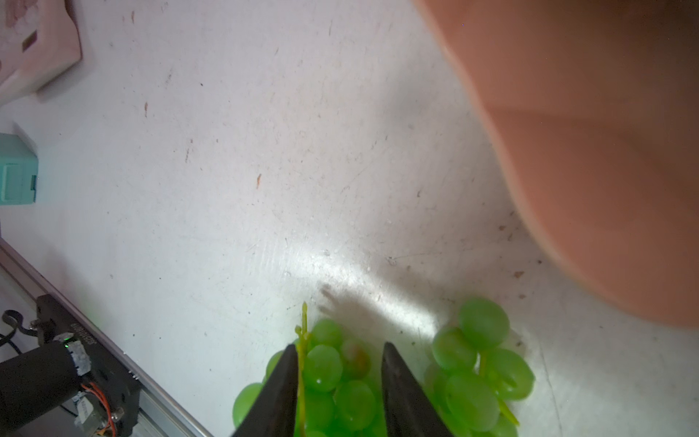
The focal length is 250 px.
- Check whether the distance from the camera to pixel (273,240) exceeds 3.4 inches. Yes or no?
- yes
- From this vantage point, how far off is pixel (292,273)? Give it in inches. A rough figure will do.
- 6 inches
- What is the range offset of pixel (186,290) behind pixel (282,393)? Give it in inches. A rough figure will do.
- 5 inches
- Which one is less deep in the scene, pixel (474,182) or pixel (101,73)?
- pixel (474,182)
